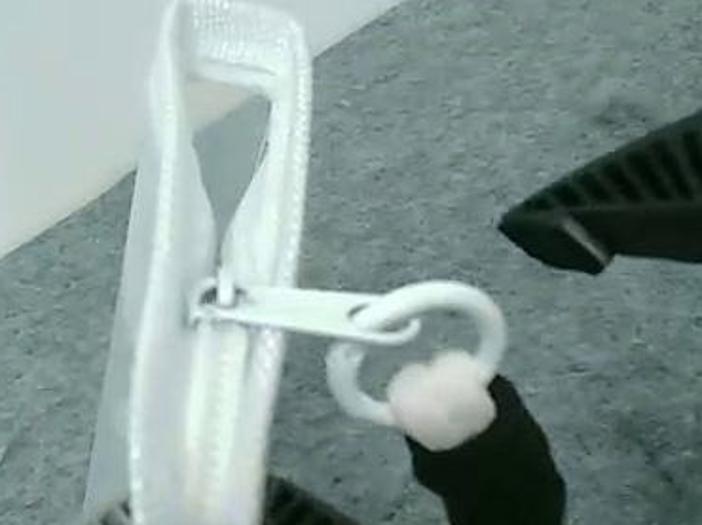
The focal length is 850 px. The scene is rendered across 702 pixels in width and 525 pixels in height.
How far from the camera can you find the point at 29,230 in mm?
455

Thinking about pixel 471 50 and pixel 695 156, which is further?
pixel 471 50

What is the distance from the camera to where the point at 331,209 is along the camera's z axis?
1.274 feet

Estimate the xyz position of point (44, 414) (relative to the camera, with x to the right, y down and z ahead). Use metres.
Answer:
(-0.121, 0.060, 0.326)

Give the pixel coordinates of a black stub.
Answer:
(490, 476)

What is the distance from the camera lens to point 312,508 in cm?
11.1

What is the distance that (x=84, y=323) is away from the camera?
364 mm

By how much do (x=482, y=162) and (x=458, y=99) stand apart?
0.053 metres

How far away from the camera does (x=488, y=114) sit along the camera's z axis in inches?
16.24

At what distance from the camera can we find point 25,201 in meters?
0.451

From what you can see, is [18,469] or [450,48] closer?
[18,469]

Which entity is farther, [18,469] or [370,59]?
[370,59]

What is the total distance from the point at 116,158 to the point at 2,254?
0.291ft

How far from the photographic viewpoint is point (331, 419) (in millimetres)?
303

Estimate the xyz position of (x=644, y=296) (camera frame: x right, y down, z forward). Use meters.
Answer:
(0.102, 0.013, 0.311)

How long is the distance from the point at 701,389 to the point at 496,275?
0.279 ft

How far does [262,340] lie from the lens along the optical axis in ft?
0.365

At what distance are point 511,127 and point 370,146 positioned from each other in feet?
0.210
